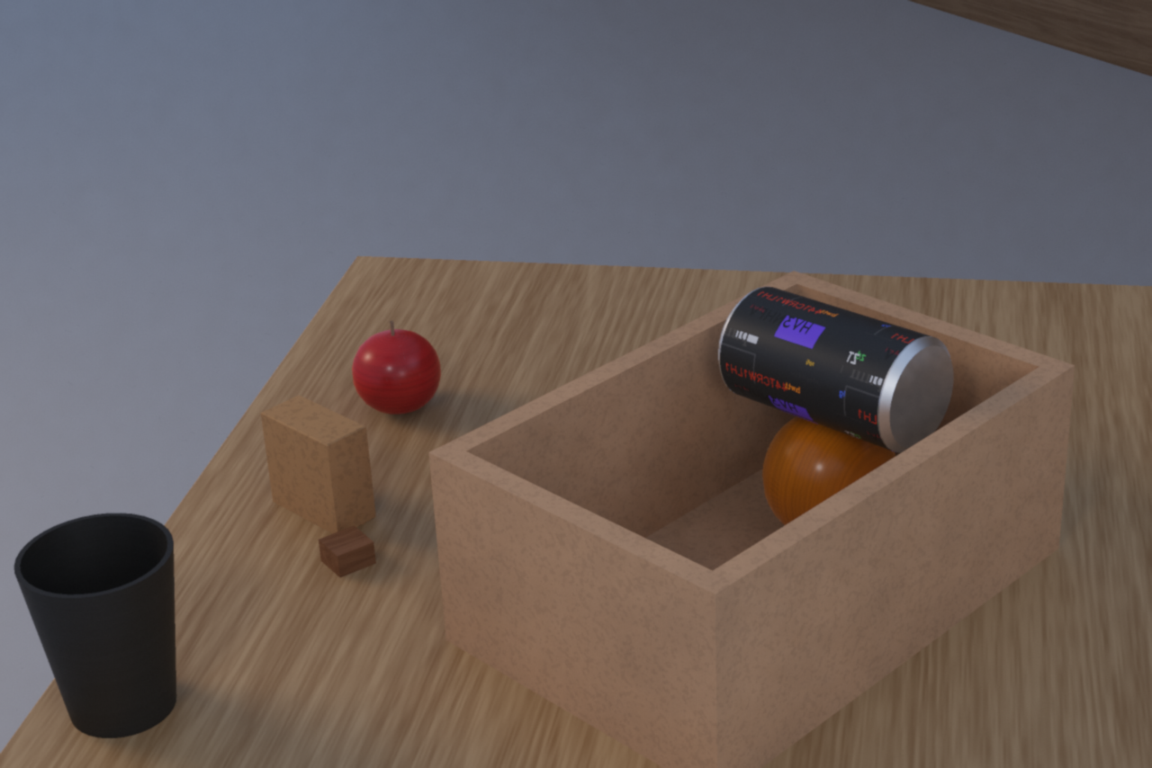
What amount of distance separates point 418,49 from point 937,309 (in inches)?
113.87

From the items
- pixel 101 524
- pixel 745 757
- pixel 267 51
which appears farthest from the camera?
pixel 267 51

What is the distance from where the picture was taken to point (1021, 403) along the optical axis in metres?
1.016

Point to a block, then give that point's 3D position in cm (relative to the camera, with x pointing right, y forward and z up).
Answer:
(346, 551), at (-13.4, 110.5, -9.8)

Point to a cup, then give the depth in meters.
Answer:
(109, 629), 0.943 meters

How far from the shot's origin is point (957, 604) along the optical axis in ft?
3.392

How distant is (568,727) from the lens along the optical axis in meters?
0.974

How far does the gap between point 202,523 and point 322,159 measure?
2.456 meters

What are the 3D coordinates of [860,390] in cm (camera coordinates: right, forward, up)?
(15.3, 101.4, -0.4)

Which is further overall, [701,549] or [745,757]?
[701,549]

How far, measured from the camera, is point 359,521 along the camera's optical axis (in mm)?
1157

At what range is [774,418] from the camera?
118.5cm

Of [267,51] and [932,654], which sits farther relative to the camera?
[267,51]

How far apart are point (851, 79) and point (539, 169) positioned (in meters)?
0.760

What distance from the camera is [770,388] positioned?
1.062 m

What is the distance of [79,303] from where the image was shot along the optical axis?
302.9 cm

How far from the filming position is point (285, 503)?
3.862ft

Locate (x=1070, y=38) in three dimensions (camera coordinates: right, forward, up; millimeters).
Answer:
(1025, 3918, 717)

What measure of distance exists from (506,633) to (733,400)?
0.761ft
